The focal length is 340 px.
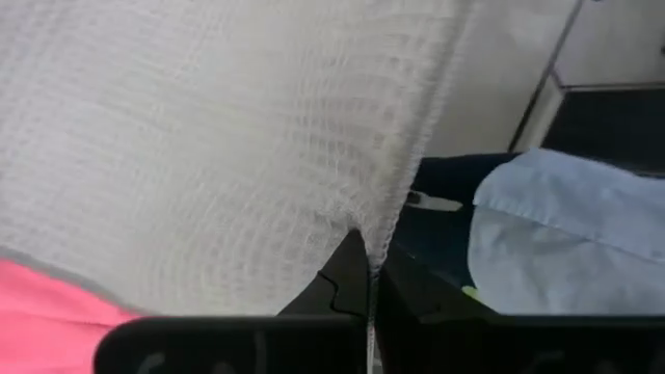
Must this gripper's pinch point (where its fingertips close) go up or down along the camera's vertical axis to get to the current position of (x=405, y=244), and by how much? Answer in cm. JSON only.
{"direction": "down", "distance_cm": 12.1}

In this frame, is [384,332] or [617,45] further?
[617,45]

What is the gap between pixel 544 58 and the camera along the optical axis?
1771 millimetres

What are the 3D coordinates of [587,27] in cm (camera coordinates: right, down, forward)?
(132.4, -85.4, 174.4)

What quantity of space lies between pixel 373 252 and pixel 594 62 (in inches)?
87.69

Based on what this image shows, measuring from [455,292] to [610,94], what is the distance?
2.152 metres

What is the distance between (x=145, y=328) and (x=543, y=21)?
217.1 centimetres

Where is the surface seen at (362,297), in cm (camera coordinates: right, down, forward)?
(0.5, 2.1, 6.5)

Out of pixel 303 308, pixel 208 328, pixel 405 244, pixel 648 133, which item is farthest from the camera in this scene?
pixel 648 133

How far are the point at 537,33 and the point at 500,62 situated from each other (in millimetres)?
294

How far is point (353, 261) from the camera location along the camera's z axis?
8.2 cm

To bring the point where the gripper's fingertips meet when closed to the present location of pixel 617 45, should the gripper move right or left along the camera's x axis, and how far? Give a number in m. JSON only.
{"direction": "right", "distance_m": 1.405}

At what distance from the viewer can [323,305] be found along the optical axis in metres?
0.061

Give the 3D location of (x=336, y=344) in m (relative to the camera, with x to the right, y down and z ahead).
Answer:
(0.000, 0.016, 0.035)

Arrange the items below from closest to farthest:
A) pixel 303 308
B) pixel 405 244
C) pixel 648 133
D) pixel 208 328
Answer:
pixel 208 328 → pixel 303 308 → pixel 405 244 → pixel 648 133

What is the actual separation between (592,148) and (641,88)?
0.327m

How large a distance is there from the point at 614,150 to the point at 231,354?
80.80 inches

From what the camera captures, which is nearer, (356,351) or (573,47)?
(356,351)

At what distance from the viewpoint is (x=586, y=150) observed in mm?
1670

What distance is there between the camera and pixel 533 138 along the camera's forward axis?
6.111 ft

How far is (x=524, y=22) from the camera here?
1.644 metres

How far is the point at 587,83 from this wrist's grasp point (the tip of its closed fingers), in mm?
2183

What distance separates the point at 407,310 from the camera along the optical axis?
0.062 m

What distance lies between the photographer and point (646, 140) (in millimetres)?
1496

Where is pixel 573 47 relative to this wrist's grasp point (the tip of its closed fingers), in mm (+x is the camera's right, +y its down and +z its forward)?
(1269, -788, 1678)

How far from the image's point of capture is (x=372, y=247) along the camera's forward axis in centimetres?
9.2
